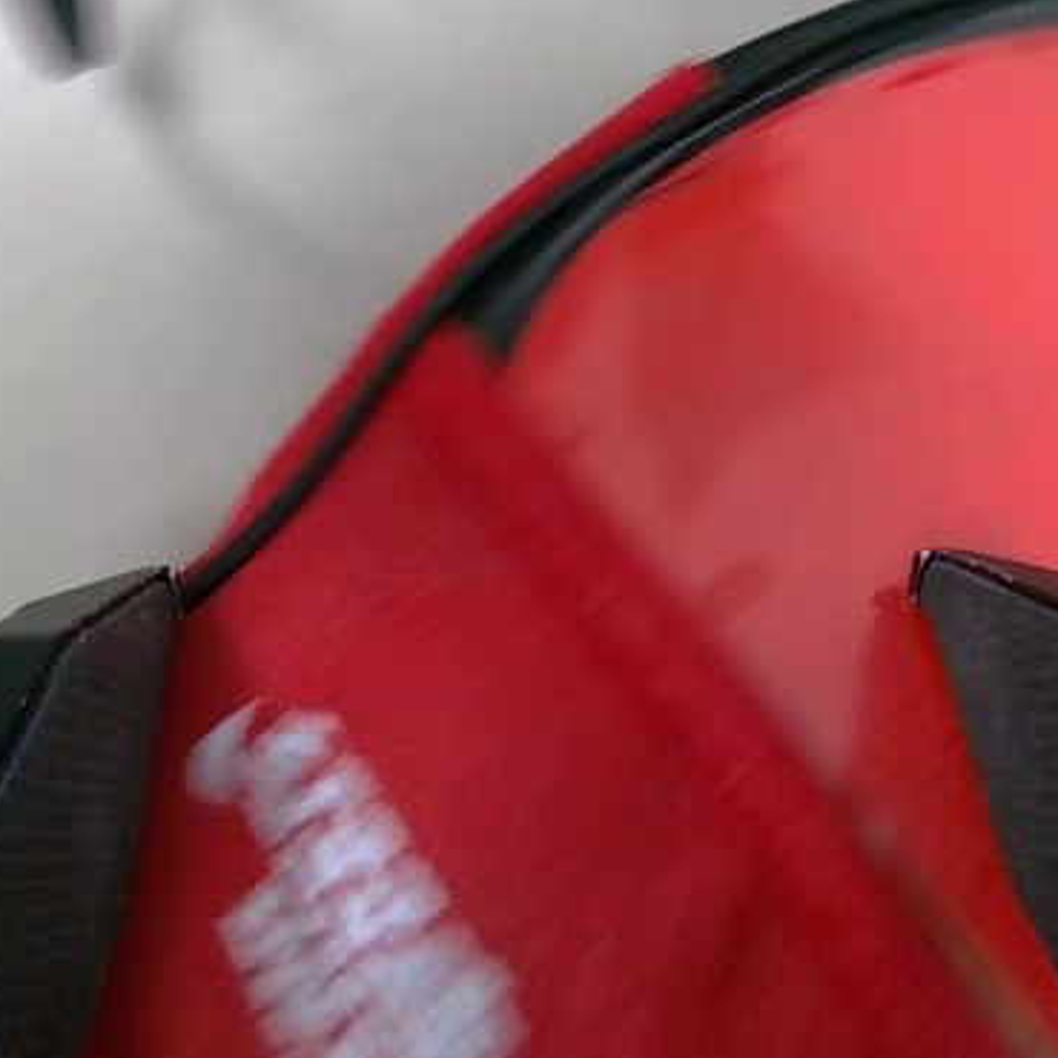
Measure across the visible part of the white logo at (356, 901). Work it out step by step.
True span ≈ 1.7 cm
Edges: (229, 958), (428, 869)
Span in the image = sqrt((428 - 229)^2 + (958 - 869)^2) = 218 px
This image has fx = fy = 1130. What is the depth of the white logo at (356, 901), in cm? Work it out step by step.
Depth = focal length * true span / span in the image = 1130 * 1.7 / 218 = 8.8 cm
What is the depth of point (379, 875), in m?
0.092
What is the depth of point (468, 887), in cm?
9.1
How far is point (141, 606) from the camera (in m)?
0.088
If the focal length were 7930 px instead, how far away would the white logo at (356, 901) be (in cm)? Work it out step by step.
Depth = focal length * true span / span in the image = 7930 * 1.7 / 218 = 61.8 cm
